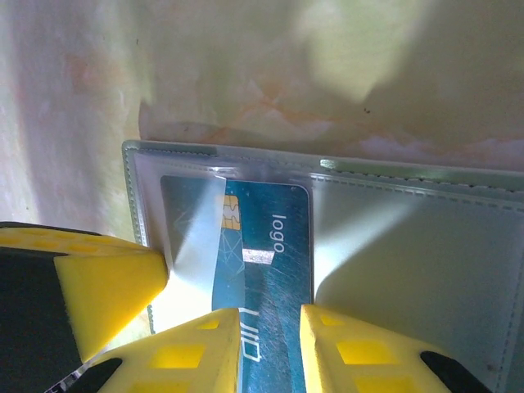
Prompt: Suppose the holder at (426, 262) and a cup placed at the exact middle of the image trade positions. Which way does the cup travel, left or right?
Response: right

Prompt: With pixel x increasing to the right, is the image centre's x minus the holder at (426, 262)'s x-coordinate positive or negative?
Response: negative

